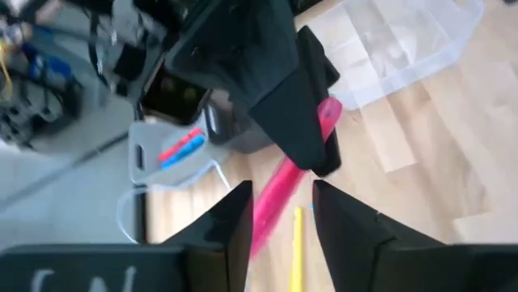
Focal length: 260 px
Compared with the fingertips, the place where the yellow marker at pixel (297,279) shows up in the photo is lower.
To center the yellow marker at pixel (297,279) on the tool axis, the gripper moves 4.1 centimetres right and 24.9 centimetres down.
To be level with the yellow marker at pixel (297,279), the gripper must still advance 19.1 centimetres.
